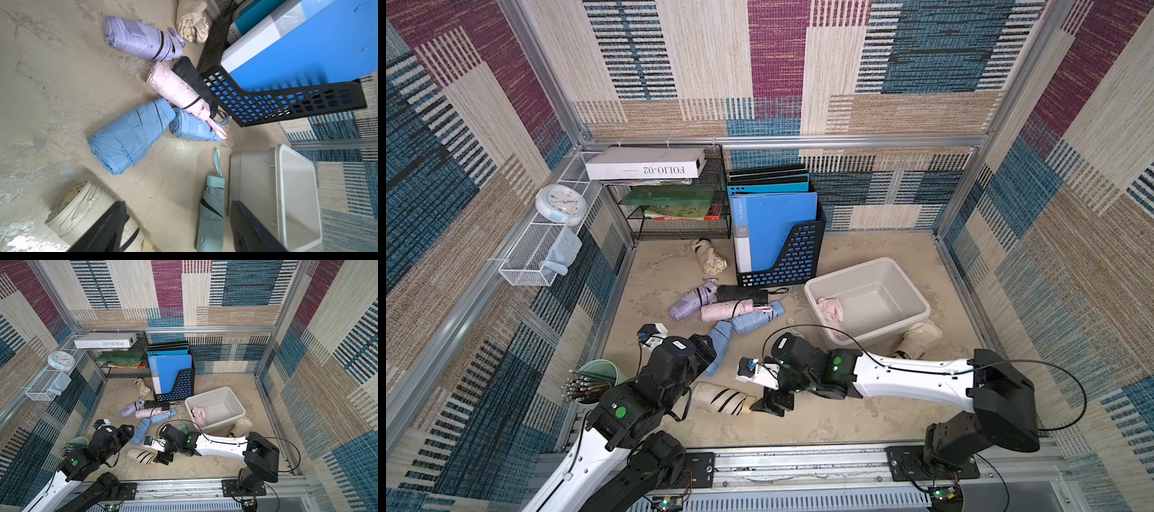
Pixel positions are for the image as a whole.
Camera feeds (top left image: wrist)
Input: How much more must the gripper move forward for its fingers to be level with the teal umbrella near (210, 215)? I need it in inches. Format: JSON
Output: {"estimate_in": 5.7}
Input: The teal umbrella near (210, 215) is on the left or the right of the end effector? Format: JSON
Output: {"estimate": "right"}
